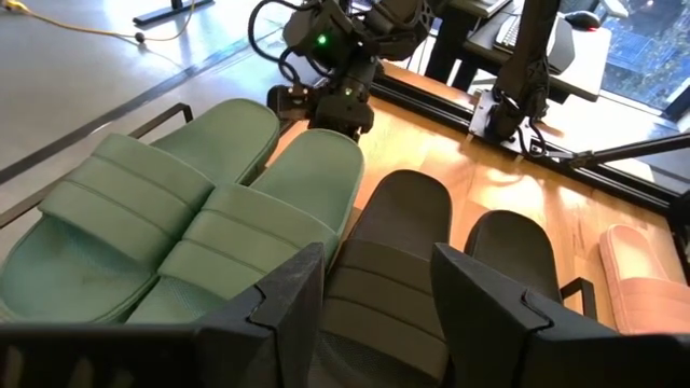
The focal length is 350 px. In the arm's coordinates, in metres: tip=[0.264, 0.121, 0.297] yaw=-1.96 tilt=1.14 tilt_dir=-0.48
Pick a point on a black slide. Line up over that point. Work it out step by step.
Black slide: at (382, 349)
Where the gripper would land: (328, 377)
Offset right in the image ≈ 0.028 m
Offset up in the image ≈ 0.013 m
Image right, in the arm's axes = (cos(yaw), sin(yaw)) = (cos(-1.96), sin(-1.96)) = (-0.379, -0.925)
Image up, in the arm's axes = (-sin(yaw), cos(yaw)) = (0.925, -0.379)
Move = offset right · image right + offset up · image up = 0.028 · (-0.379, -0.925) + 0.013 · (0.925, -0.379) = (0.001, -0.031) m
New position = tip + move = (0.264, 0.121) + (0.001, -0.031) = (0.265, 0.090) m
Distance to move = √(0.001² + (-0.031)²) = 0.031 m
Lined up already (within 0.02 m)? 0.031 ≥ 0.02, so no
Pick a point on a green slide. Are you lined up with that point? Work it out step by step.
Green slide: at (262, 220)
Where the gripper would land: (328, 377)
Offset right in the image ≈ -0.049 m
Offset up in the image ≈ 0.079 m
Image right, in the arm's axes = (cos(yaw), sin(yaw)) = (cos(-1.96), sin(-1.96)) = (-0.379, -0.925)
Image up, in the arm's axes = (-sin(yaw), cos(yaw)) = (0.925, -0.379)
Move = offset right · image right + offset up · image up = -0.049 · (-0.379, -0.925) + 0.079 · (0.925, -0.379) = (0.092, 0.015) m
New position = tip + move = (0.264, 0.121) + (0.092, 0.015) = (0.356, 0.136) m
Distance to move = √(0.092² + 0.015²) = 0.093 m
Lined up (within 0.02 m)? 0.093 ≥ 0.02, so no
